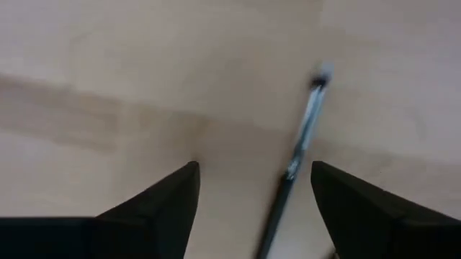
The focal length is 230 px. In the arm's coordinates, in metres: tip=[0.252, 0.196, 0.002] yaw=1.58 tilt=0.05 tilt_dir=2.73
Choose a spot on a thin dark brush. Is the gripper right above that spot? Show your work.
Thin dark brush: at (302, 137)
Where the gripper would land: (251, 159)
Gap right in the image ~ 0.025 m
Gap up in the image ~ 0.012 m
Image right, in the arm's axes = (cos(yaw), sin(yaw)) = (cos(1.58), sin(1.58)) = (-0.009, 1.000)
Image up, in the arm's axes = (-sin(yaw), cos(yaw)) = (-1.000, -0.009)
Move = gap right * image right + gap up * image up = 0.025 * (-0.009, 1.000) + 0.012 * (-1.000, -0.009) = (-0.012, 0.025) m
Goal = tip + move = (0.252, 0.196) + (-0.012, 0.025) = (0.240, 0.221) m
Length of the move = sqrt((-0.012)**2 + 0.025**2) = 0.028 m
Lined up (within 0.02 m)? 0.028 >= 0.02, so no
